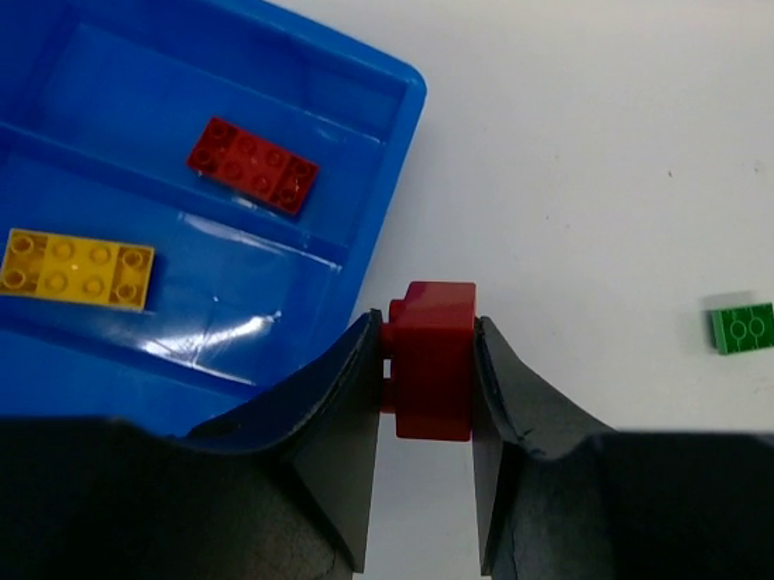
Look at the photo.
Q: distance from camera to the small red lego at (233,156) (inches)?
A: Maybe 11.7 in.
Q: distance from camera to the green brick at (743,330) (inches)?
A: Maybe 14.9 in.
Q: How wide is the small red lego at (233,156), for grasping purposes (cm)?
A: I'd say 3.1 cm.
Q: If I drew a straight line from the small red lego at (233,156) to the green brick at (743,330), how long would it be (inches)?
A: Best guess: 13.6 in.
